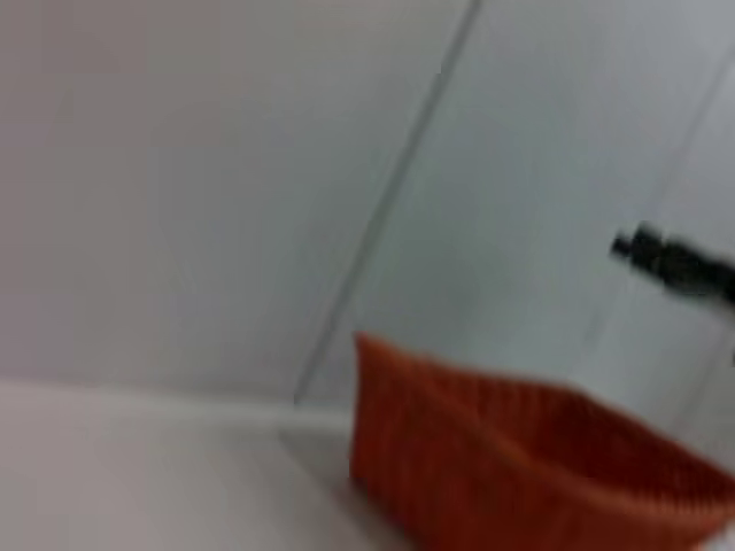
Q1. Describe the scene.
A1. A reddish-orange, ribbed, open container sits on a pale surface in the lower right. Behind it is a plain whitish-grey panelled backdrop with slanted seam lines, and a dark object juts in from the right edge. The whole picture is blurry.

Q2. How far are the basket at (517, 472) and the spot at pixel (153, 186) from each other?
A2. 30.8 cm

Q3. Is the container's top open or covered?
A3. The container's top is open.

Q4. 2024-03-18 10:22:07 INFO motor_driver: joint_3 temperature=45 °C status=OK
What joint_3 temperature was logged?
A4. 45 °C

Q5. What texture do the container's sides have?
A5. Ribbed, with fine parallel ridges

